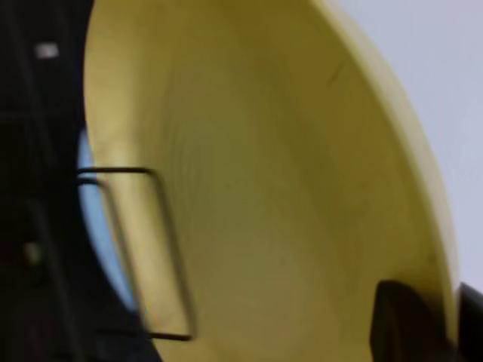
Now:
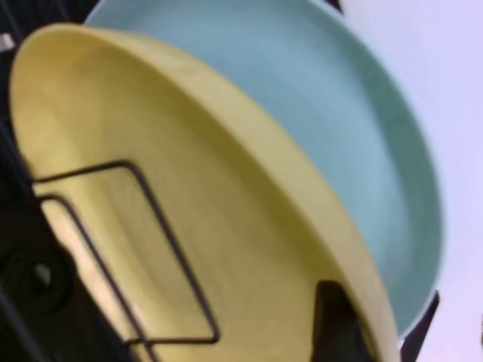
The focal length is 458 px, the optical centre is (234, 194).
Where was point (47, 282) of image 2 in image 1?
[34, 262]
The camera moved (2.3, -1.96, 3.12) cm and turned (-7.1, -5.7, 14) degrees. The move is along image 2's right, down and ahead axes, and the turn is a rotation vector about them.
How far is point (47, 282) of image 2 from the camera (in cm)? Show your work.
Match in image 1: (34, 262)
Lens distortion: small
Corrected for the turn = (34, 262) rotated by (7.1, 5.7, -14) degrees = (103, 242)
Parallax in x = 103 − 47 = 56 px
Pixels from centre = 103 − 234 = -131 px
Depth = (focal length × move right − pixels from centre × move ahead) ÷ parallax = (458 × 2.3 − (-131) × 3.12) ÷ 56 = (1053.4 − (-408.72)) ÷ 56 = 1462.12 ÷ 56 = 26.1 cm
